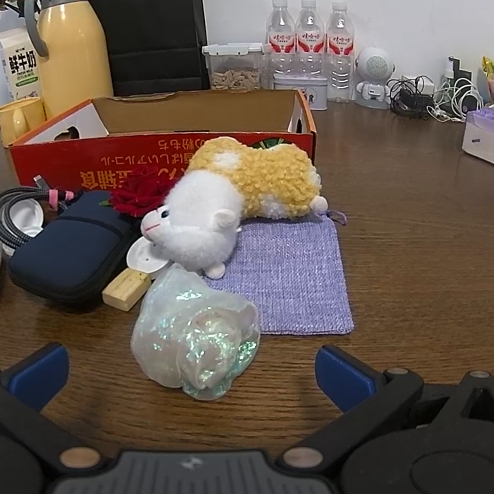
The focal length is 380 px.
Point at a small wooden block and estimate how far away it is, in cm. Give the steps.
Pixel: (131, 285)
Edge pixels: (110, 305), (142, 272)
Apparent span = √((142 − 110)² + (305 − 272)²) = 46 px
Actual span ≈ 3.3 cm
Depth = focal length × actual span / apparent span = 380 × 3.3 / 46 = 27.3 cm
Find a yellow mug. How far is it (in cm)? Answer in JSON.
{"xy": [23, 115], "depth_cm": 59.5}
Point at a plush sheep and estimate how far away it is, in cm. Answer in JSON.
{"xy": [230, 181], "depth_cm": 26.1}
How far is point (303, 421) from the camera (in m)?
0.176
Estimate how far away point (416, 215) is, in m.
0.328
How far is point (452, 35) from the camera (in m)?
0.604
